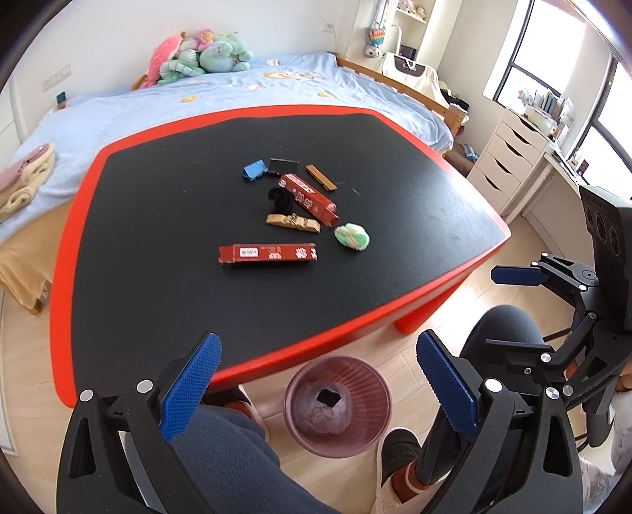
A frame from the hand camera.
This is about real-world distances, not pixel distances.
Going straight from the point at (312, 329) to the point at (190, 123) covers 476 millimeters.
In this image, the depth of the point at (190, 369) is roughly 78 millimeters.
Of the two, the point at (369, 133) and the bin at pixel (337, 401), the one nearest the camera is the point at (369, 133).
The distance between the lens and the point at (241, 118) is 414 millimeters.
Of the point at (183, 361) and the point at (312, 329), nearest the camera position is the point at (183, 361).
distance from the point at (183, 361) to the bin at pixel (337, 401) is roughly 576 millimeters
